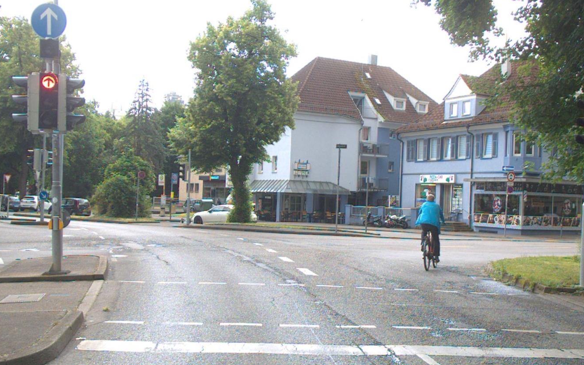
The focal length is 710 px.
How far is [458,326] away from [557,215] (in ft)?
136

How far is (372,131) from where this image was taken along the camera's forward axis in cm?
6302

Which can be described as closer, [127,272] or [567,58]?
[127,272]

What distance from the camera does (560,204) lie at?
52.1m

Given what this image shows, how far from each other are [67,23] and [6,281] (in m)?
4.34

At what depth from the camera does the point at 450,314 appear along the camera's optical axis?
979 centimetres

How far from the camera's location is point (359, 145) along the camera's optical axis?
200ft

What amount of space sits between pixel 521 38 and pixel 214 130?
972 inches

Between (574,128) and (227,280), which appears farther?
(574,128)

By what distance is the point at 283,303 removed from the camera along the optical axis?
1031 cm

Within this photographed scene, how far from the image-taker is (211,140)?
131 feet

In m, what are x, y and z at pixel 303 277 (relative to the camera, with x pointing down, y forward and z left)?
(1.76, 13.78, -0.21)

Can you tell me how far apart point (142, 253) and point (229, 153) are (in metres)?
21.9

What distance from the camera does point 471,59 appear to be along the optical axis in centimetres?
2107

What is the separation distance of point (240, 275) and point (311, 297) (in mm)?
3100

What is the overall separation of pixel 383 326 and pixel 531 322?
2.25 meters

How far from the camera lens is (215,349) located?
712cm

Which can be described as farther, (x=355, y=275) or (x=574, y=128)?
(x=574, y=128)

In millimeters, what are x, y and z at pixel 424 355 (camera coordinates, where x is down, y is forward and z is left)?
(1657, 7069, -1322)

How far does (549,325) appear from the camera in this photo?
9283 millimetres

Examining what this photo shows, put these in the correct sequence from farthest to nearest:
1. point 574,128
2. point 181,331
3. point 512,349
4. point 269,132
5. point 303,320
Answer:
point 269,132 → point 574,128 → point 303,320 → point 181,331 → point 512,349

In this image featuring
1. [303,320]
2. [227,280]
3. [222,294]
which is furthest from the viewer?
[227,280]

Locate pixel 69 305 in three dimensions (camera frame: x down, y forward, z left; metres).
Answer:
(1.58, 9.57, 2.99)
